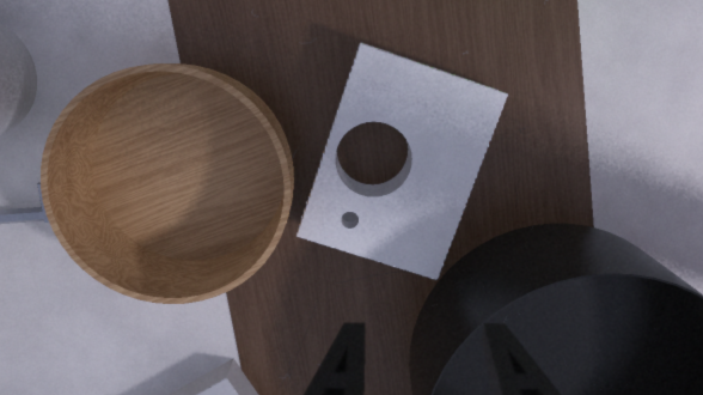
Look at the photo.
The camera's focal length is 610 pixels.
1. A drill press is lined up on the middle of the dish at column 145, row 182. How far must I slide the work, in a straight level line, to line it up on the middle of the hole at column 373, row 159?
about 4 inches
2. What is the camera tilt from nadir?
about 15°
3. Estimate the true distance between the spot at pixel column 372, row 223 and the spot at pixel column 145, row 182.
about 5 inches
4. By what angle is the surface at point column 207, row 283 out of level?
about 88°
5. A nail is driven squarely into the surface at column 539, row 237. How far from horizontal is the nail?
about 1°
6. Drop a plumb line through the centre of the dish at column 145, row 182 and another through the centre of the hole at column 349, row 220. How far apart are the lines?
about 4 inches
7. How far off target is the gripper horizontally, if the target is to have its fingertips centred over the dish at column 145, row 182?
about 4 inches
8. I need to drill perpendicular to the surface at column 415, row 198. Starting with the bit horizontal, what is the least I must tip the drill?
about 90°
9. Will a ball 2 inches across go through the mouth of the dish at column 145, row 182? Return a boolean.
true
